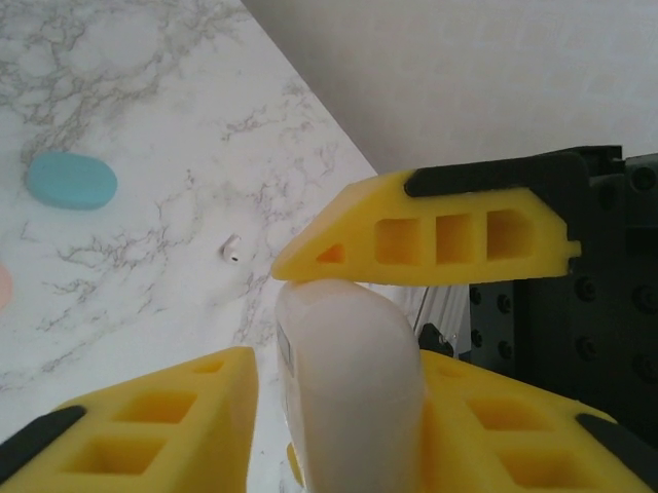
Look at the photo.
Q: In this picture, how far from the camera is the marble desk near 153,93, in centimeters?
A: ~40.5 cm
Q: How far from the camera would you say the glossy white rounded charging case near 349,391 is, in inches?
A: ~2.2 in
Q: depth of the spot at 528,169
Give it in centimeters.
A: ~8.2 cm
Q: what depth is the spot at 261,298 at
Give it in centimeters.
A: ~41.7 cm
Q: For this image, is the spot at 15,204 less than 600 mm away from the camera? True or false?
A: true
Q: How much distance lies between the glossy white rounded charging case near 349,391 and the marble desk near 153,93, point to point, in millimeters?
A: ~429 mm
